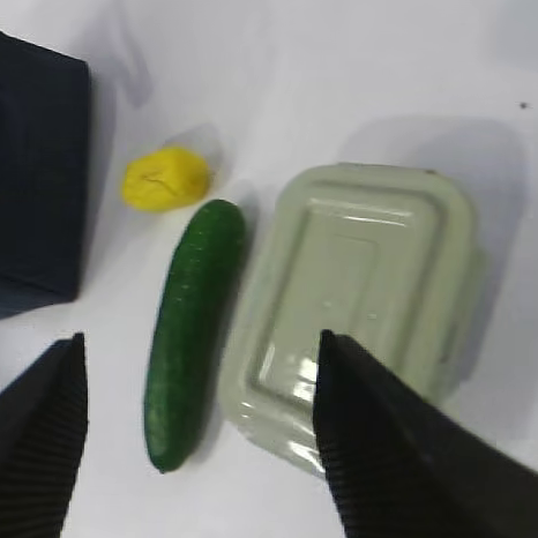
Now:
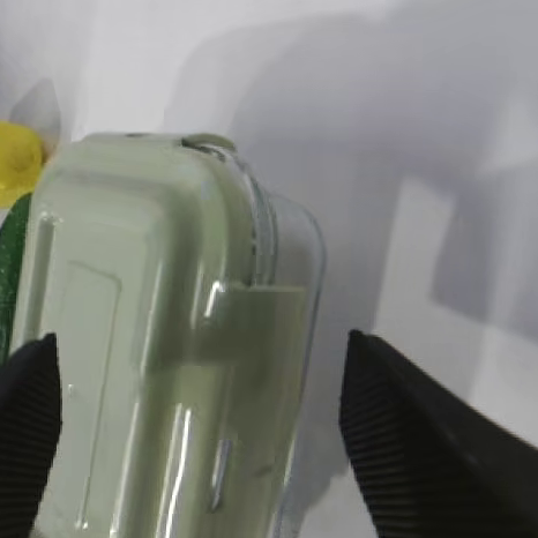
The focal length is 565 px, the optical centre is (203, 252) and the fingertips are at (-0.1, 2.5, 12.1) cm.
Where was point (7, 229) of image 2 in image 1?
[202, 221]
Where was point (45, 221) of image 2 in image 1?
[307, 209]
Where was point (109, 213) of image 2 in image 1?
[379, 205]
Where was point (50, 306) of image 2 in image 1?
[305, 259]
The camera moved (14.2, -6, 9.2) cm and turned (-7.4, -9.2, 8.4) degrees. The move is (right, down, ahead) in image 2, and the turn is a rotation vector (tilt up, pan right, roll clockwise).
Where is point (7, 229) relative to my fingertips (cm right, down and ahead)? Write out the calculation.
Same point in image 1: (202, 221)
Lens distortion: small
Corrected for the turn = (202, 221) rotated by (7.4, 9.2, -8.4) degrees = (284, 140)
Parallax in x = 284 - 7 = 277 px
Pixels from centre = 284 - 203 = 81 px
Depth = (focal length * move right - pixels from centre * move ahead) / parallax = (565 * 14.2 - 81 * 9.2) / 277 = (8023 - 745.2) / 277 = 7277.8 / 277 = 26.3 cm
Right of the camera = (x - centre x) * depth / focal length = (7 - 203) * 26.3 / 565 = -9.1 cm
Down from the camera = (y - centre y) * depth / focal length = (229 - 252) * 26.3 / 565 = -1.1 cm
From the fingertips = (right, down, depth) - fingertips = (-9.1, -1.1, 26.3) - (-0.1, 2.5, 12.1) = (-9.0, -3.6, 14.2) cm
Between the fingers? no
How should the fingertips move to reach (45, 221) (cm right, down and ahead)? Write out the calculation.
Same point in image 1: (307, 209)
Lens distortion: small
Corrected for the turn = (307, 209) rotated by (7.4, 9.2, -8.4) degrees = (394, 108)
Parallax in x = 394 - 45 = 349 px
Pixels from centre = 394 - 203 = 191 px
Depth = (focal length * move right - pixels from centre * move ahead) / parallax = (565 * 14.2 - 191 * 9.2) / 349 = (8023 - 1757.2) / 349 = 6265.8 / 349 = 18.0 cm
Right of the camera = (x - centre x) * depth / focal length = (45 - 203) * 18.0 / 565 = -5.0 cm
Down from the camera = (y - centre y) * depth / focal length = (221 - 252) * 18.0 / 565 = -1.0 cm
From the fingertips = (right, down, depth) - fingertips = (-5.0, -1.0, 18.0) - (-0.1, 2.5, 12.1) = (-4.9, -3.5, 5.9) cm
Between the fingers? no
